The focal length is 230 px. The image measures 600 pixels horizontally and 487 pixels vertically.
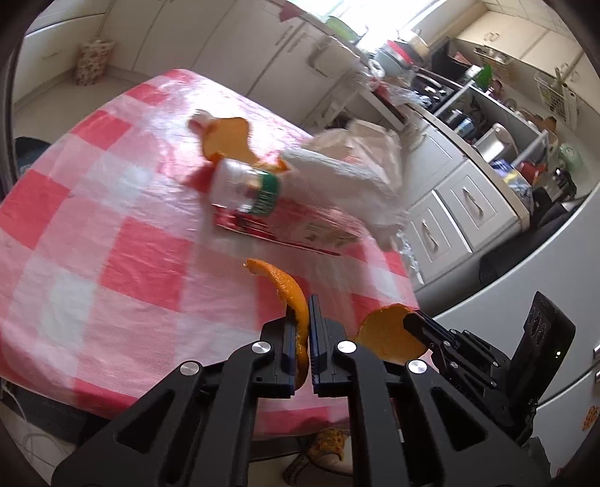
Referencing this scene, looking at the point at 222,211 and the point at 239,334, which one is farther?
the point at 222,211

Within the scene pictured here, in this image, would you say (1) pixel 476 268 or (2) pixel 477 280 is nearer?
(1) pixel 476 268

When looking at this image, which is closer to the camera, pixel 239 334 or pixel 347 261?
pixel 239 334

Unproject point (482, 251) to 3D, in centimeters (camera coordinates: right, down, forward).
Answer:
(65.0, 3.0, 62.7)

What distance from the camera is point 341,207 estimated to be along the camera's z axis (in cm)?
19.8

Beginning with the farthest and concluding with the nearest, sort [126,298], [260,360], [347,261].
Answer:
1. [347,261]
2. [126,298]
3. [260,360]

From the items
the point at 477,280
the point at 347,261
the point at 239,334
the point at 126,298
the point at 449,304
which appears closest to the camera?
the point at 126,298

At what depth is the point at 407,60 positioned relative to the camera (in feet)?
3.423

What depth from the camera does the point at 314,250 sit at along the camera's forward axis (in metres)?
0.241

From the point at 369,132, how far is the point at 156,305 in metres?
0.244

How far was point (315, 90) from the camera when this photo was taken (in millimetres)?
1060

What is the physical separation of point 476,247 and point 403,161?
23.03 inches

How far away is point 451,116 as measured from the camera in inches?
38.26

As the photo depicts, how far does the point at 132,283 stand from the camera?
0.357 ft

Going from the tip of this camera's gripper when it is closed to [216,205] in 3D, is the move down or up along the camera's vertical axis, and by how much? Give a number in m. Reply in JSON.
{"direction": "up", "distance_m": 0.065}

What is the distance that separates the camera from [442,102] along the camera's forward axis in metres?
1.031

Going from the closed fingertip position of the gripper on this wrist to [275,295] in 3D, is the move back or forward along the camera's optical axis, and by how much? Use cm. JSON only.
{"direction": "forward", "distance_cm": 4.5}

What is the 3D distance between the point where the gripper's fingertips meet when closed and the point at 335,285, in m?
0.106

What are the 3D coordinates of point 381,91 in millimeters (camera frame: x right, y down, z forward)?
(428, -780, 942)

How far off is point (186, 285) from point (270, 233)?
0.098 metres

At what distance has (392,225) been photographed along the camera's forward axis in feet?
0.606

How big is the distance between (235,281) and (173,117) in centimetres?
21.5

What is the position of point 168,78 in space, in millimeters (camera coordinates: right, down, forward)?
(-213, -272, 261)

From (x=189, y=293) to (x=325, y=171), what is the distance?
139 mm

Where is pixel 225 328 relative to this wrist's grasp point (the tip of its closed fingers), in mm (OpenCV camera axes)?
(-46, 19, 2)

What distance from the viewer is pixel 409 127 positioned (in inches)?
40.44
